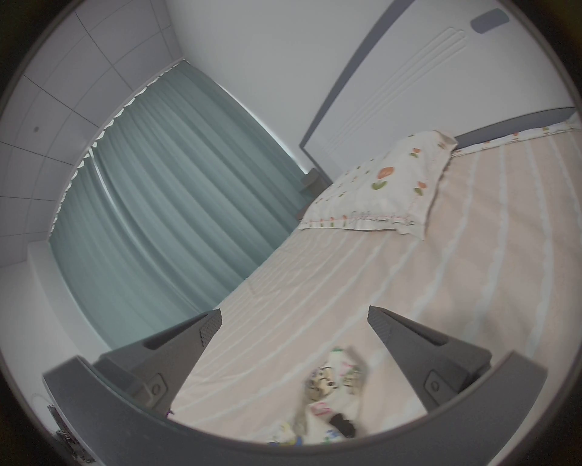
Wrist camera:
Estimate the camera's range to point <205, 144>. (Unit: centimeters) 122.6
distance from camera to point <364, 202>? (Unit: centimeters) 36.9
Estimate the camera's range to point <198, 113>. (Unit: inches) 46.2
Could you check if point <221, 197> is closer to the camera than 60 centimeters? no
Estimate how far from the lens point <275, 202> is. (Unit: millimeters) 1431
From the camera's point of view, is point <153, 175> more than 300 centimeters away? no
